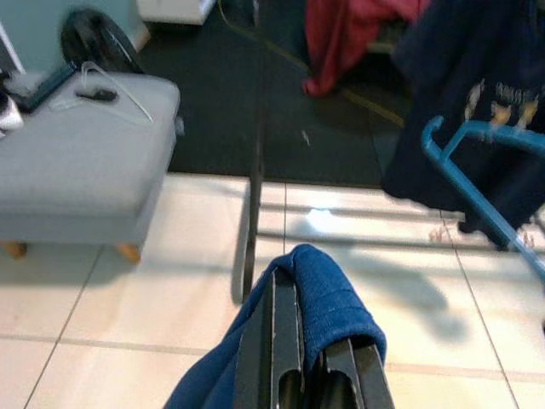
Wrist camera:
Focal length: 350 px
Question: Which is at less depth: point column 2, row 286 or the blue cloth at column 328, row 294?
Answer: the blue cloth at column 328, row 294

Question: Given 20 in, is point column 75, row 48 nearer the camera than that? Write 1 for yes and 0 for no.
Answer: 0

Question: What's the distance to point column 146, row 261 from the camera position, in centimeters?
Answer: ~103.9 cm

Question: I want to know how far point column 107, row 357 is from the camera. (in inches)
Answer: ~33.5 in

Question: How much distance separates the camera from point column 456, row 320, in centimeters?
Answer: ~96.4 cm

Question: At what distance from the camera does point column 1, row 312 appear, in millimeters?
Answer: ~913 mm

